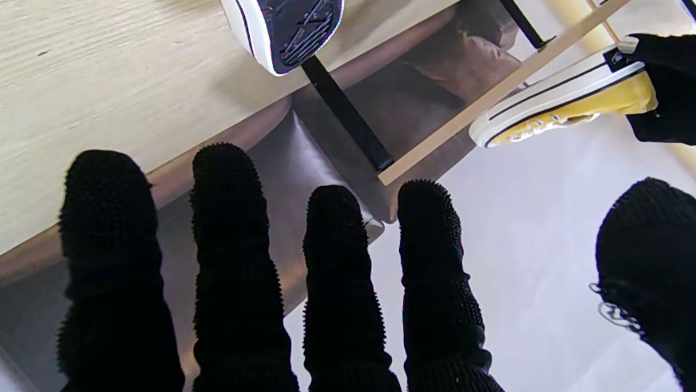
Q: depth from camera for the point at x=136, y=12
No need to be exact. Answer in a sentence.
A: The point at x=136, y=12 lies at roughly 23 cm from the camera.
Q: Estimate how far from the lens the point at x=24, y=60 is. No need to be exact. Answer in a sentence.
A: Relative to the camera, the point at x=24, y=60 sits at a depth of 20 cm.
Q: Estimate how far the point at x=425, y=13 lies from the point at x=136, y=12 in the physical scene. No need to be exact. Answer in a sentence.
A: Measured in 3D, the distance from the point at x=136, y=12 to the point at x=425, y=13 is 54 cm.
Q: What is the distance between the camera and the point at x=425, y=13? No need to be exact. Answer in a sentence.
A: The point at x=425, y=13 lies at roughly 69 cm from the camera.
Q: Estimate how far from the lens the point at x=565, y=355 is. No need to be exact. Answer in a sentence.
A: The point at x=565, y=355 has a depth from the camera of 59 cm.
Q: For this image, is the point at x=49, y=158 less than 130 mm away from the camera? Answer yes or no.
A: no
